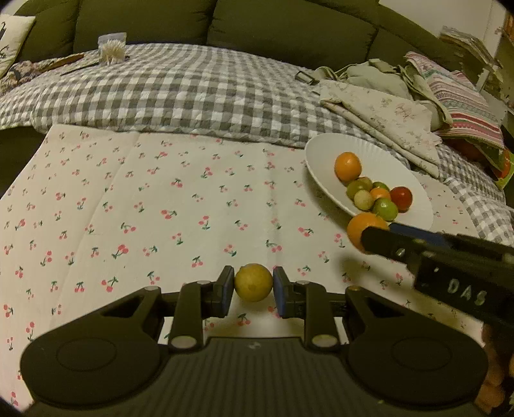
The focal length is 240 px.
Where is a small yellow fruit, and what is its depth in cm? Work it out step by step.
Position in the image: (253, 282)
Endpoints: (253, 263), (253, 302)
Apparent span = 302 - 263 = 39 px
Real span ≈ 2.4 cm
Distance = focal length * real span / apparent span = 240 * 2.4 / 39 = 14.8 cm
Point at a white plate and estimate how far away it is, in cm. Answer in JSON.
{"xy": [321, 151], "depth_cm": 32.9}
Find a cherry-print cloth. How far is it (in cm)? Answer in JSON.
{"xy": [145, 208], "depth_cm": 24.2}
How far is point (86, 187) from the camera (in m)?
0.24
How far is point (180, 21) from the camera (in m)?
0.59
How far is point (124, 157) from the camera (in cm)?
29.0
